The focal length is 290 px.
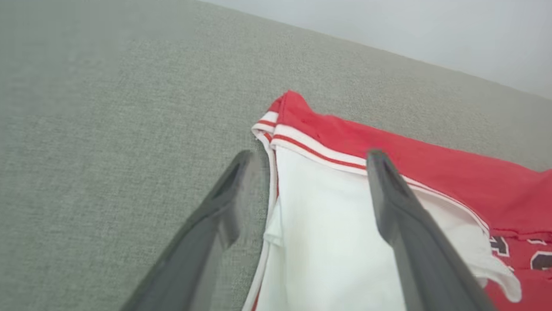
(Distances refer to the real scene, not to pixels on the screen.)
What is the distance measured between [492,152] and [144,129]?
0.318 m

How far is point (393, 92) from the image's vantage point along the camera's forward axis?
0.997 ft

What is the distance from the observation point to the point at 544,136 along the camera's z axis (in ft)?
1.079

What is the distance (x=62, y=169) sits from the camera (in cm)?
17.7

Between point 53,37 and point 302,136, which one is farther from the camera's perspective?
point 53,37

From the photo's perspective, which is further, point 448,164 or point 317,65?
point 317,65

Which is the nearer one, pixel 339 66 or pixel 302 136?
pixel 302 136

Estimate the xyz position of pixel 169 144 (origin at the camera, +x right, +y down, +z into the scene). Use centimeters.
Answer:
(-7.0, -0.8, 19.9)

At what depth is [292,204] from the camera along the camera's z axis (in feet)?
0.571

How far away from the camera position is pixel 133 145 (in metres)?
0.194

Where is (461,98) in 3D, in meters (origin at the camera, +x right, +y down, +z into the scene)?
(0.240, -0.073, 0.344)

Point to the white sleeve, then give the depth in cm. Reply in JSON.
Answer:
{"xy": [336, 232], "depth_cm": 16.7}

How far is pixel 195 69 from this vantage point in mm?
254

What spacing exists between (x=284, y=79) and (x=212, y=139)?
104mm

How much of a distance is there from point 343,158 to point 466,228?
9.9cm

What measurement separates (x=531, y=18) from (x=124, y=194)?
77.8 centimetres

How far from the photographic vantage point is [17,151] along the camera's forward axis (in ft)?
0.586

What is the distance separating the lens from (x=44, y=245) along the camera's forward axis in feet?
0.504
